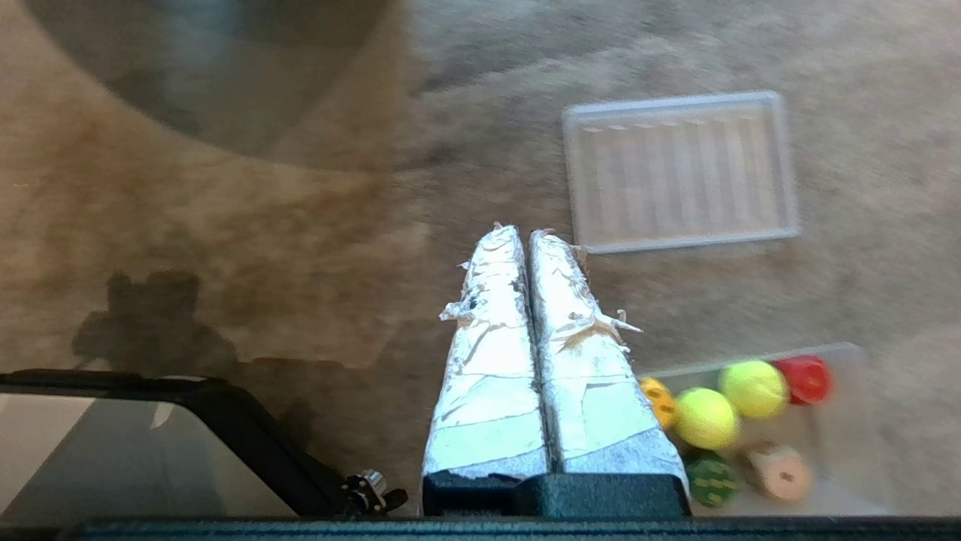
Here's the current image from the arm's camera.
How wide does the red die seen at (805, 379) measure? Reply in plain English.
About 0.052 m across.

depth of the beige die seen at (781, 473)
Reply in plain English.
Looks like 0.528 m.

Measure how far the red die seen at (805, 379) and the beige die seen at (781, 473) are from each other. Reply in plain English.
Close to 0.108 m.

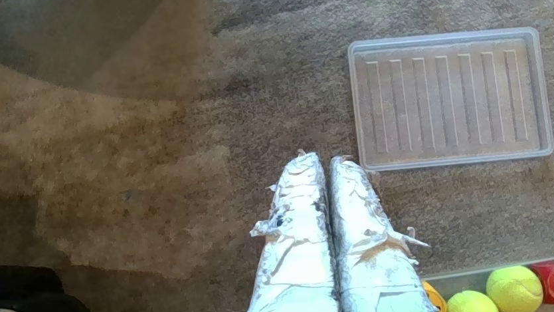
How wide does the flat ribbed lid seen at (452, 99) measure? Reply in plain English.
About 0.184 m across.

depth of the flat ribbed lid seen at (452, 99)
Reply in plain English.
Looks like 0.606 m.

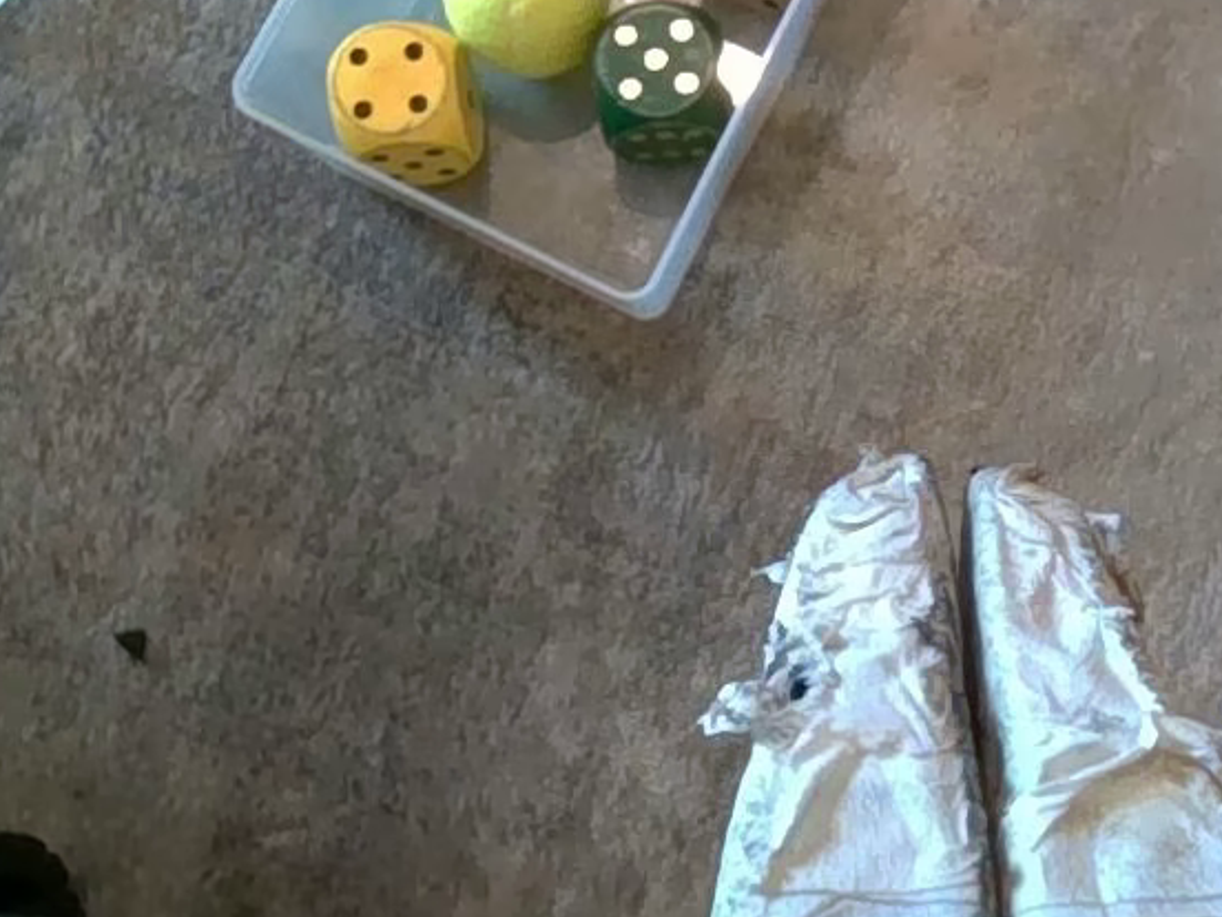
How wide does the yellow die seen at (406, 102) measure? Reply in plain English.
About 0.057 m across.

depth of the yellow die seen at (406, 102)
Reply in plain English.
Looks like 0.556 m.

